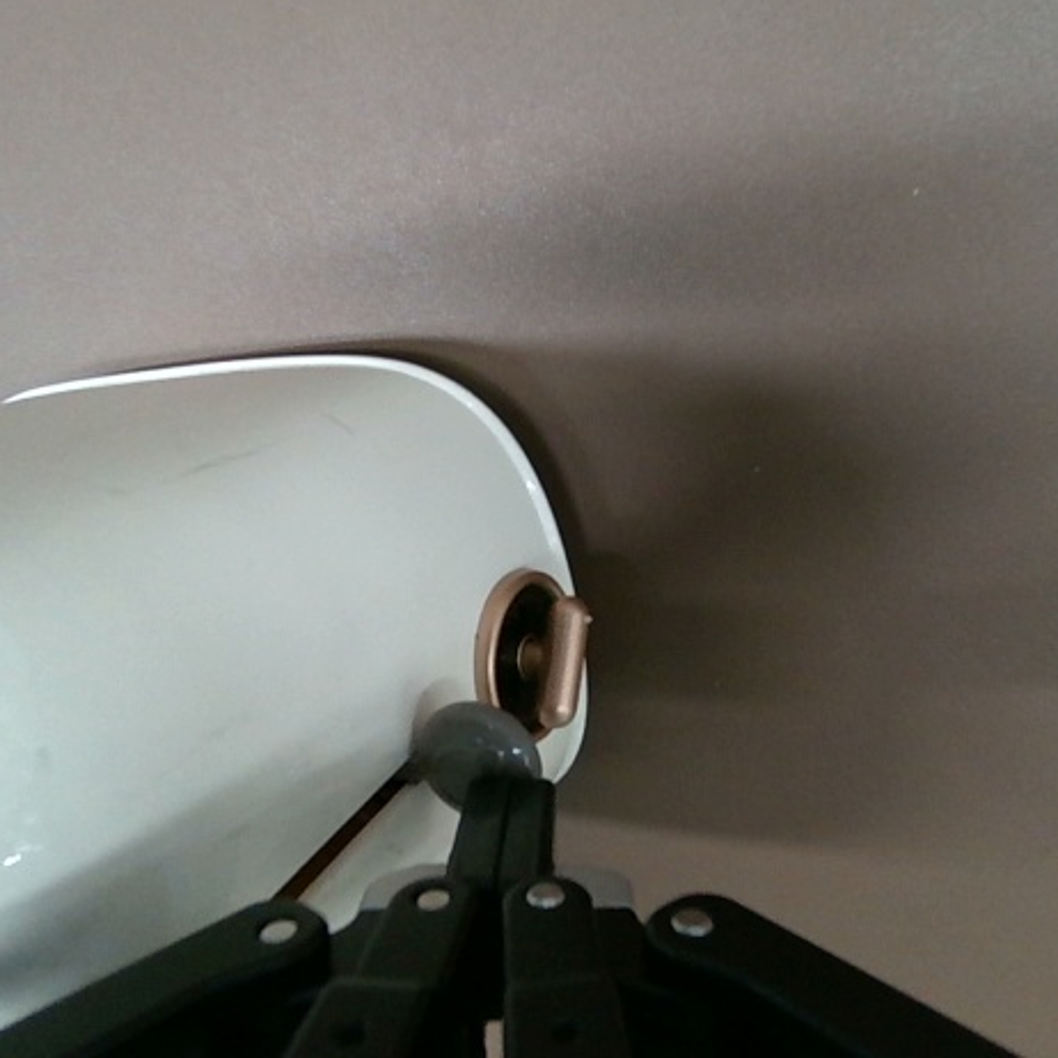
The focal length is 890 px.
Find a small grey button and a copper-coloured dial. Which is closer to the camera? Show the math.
Small grey button: at (477, 745), depth: about 15.5 cm
Copper-coloured dial: at (539, 653), depth: about 19.3 cm
Depths: 15.5 < 19.3
Closer to the camera: small grey button
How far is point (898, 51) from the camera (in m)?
0.164
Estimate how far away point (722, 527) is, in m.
0.217
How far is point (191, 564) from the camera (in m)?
0.139
